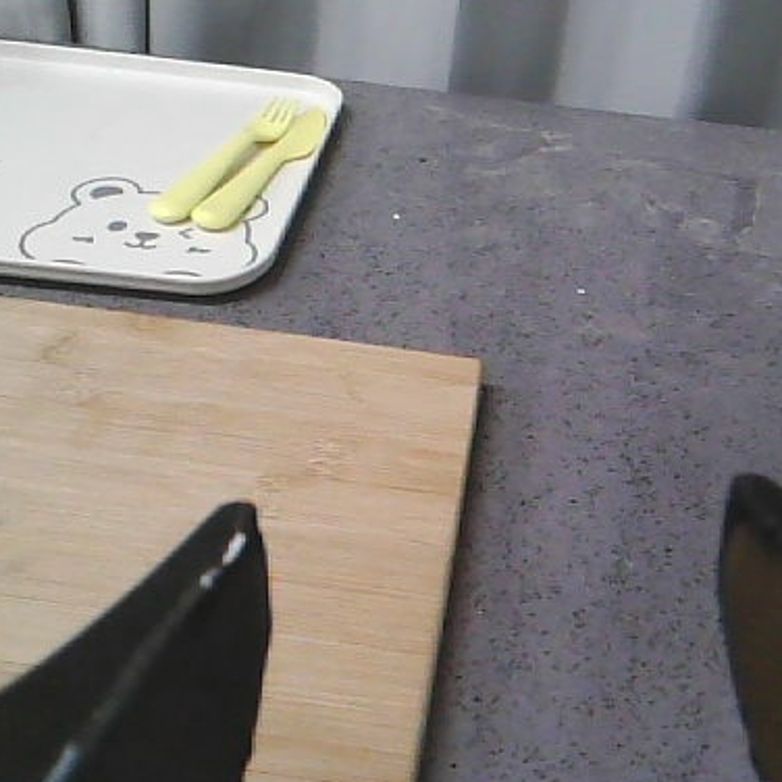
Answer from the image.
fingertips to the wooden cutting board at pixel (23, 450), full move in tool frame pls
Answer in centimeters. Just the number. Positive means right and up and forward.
[-17.1, -11.6, 23.0]
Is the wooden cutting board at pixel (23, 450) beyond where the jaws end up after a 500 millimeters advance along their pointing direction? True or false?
False
